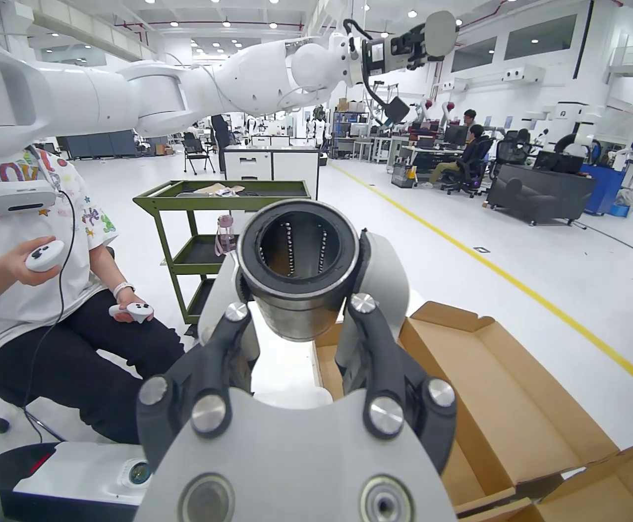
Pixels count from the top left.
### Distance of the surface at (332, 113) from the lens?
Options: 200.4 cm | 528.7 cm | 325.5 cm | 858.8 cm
528.7 cm

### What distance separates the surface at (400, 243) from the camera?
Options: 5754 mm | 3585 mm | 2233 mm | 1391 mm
2233 mm

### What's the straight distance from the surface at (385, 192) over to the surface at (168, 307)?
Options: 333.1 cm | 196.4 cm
333.1 cm

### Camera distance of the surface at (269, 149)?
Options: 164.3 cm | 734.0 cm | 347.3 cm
164.3 cm

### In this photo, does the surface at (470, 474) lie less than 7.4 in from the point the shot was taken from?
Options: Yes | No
No

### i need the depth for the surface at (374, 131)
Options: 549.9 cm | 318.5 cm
549.9 cm

